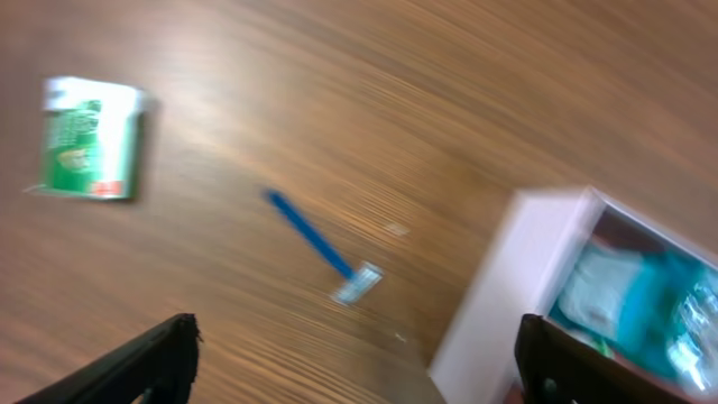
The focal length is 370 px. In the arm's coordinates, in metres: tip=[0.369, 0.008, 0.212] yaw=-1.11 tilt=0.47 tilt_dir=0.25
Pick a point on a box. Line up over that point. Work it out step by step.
Box: pixel (93, 108)
Going straight down, the gripper lands at: (328, 242)
Error right in the picture ≈ -0.181 m
Error up in the picture ≈ 0.103 m
Picture right, in the arm's axes = (cos(yaw), sin(yaw)) = (cos(-1.11), sin(-1.11)) = (0.445, -0.896)
Picture up, in the arm's axes = (-sin(yaw), cos(yaw)) = (0.896, 0.445)
Move = error right * picture right + error up * picture up = -0.181 * (0.445, -0.896) + 0.103 * (0.896, 0.445) = (0.012, 0.208) m
New position = tip + move = (0.369, 0.008) + (0.012, 0.208) = (0.381, 0.216) m
Distance to move = sqrt(0.012^2 + 0.208^2) = 0.208 m
Lined up already (within 0.02 m)? 0.208 >= 0.02, so no
